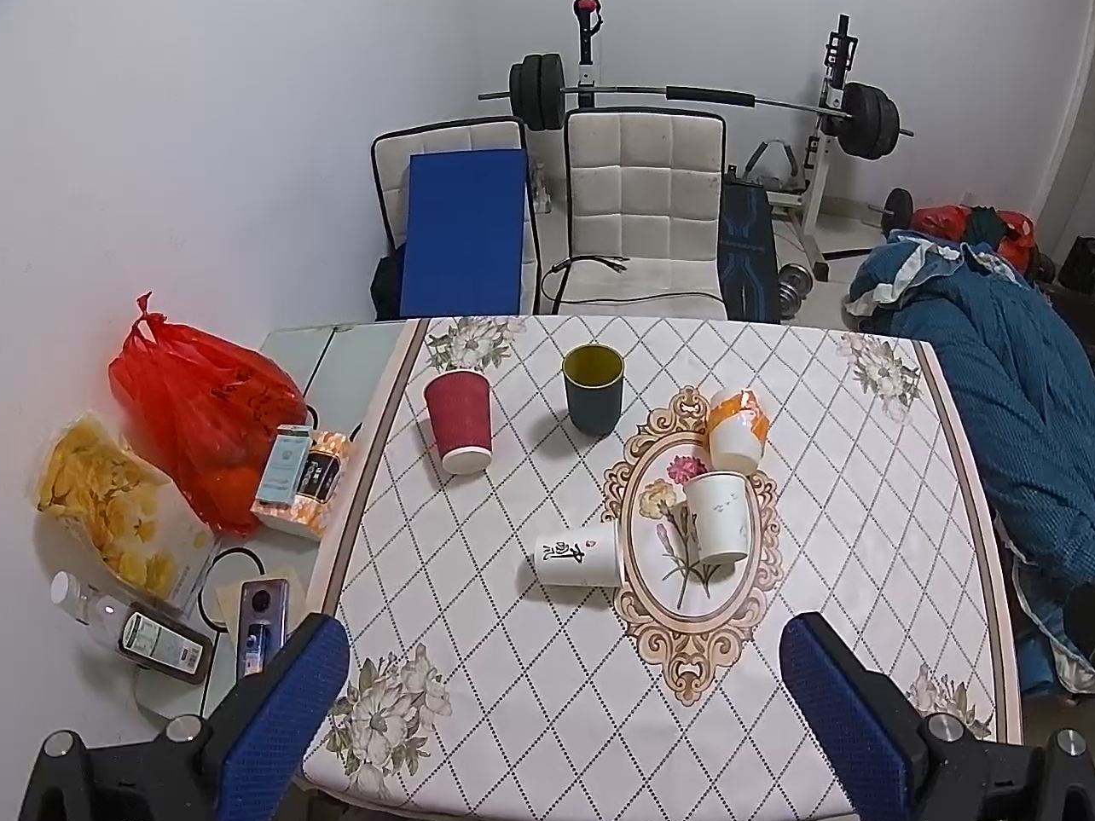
Move the red plastic bag at (206, 401), not the camera: which way, horizontally, gets it centred in the image?
1. left
2. right
2. right

In this wrist-camera shot, is the orange-and-white cup at (737, 424) to the right or the left of the red plastic bag at (206, 401)?
1. right
2. left
1. right

The red paper cup at (457, 396) is fixed in place; which horizontal direction should the orange-and-white cup at (737, 424) be shifted to reach it?
1. left
2. right
1. left

To reach the red plastic bag at (206, 401), does the dark green cup at (594, 370) need to go left or right, judging by the image?
1. right
2. left
2. left

is the red paper cup at (457, 396) too wide for a gripper opening of 100 millimeters?
1. No
2. Yes
1. No

Is the dark green cup at (594, 370) broader than 50 millimeters?
1. Yes
2. No
1. Yes

